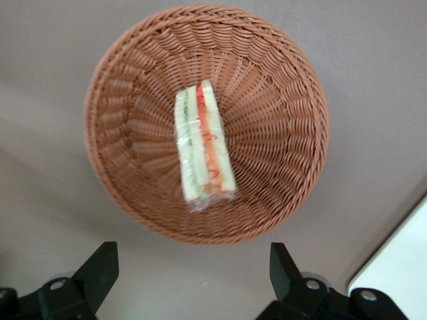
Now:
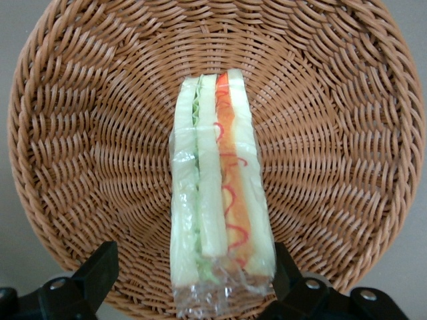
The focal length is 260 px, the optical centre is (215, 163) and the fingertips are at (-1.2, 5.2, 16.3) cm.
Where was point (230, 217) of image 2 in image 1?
[210, 166]
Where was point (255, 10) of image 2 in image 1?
[210, 41]
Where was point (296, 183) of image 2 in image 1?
[262, 141]
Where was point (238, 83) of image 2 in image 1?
[208, 89]
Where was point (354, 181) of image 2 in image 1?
[297, 133]
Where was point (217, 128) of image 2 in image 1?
[198, 121]
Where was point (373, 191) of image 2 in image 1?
[307, 137]
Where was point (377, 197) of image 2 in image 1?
[309, 140]
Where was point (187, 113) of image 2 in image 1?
[181, 115]
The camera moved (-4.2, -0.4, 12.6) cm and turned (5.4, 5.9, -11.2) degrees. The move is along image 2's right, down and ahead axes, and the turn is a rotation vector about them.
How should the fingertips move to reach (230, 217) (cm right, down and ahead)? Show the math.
Same point in image 1: (210, 166)
Lens distortion: small
With the camera's turn undone = (210, 166) rotated by (-5.4, -5.9, 11.2) degrees = (180, 187)
Parallax in x = 180 - 230 = -50 px
Pixels from centre = 180 - 215 = -35 px
Depth = (focal length * move right - pixels from centre * move ahead) / parallax = (260 * (-4.2) - (-35) * 12.6) / (-50) = (-1092 - (-441)) / (-50) = -651 / (-50) = 13.0 cm
Right of the camera = (x - centre x) * depth / focal length = (230 - 215) * 13.0 / 260 = 0.8 cm
Down from the camera = (y - centre y) * depth / focal length = (217 - 163) * 13.0 / 260 = 2.7 cm
Offset = (right, down, depth) - fingertips = (0.8, 2.7, 13.0) - (-1.2, 5.2, 16.3) = (2.0, -2.5, -3.3) cm
Is that point where the fingertips would close? no
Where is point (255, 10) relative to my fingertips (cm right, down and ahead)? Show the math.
Same point in image 1: (210, 41)
Lens distortion: small
With the camera's turn undone = (210, 41) rotated by (-5.4, -5.9, 11.2) degrees = (205, 68)
Parallax in y = 68 - 10 = 58 px
Pixels from centre = 68 - 163 = -95 px
Depth = (focal length * move down - pixels from centre * move ahead) / parallax = (260 * (-0.4) - (-95) * 12.6) / 58 = (-104 - (-1197)) / 58 = 1093 / 58 = 18.8 cm
Right of the camera = (x - centre x) * depth / focal length = (255 - 215) * 18.8 / 260 = 2.9 cm
Down from the camera = (y - centre y) * depth / focal length = (10 - 163) * 18.8 / 260 = -11.1 cm
Offset = (right, down, depth) - fingertips = (2.9, -11.1, 18.8) - (-1.2, 5.2, 16.3) = (4.1, -16.3, 2.5) cm
Is that point where the fingertips would close? no
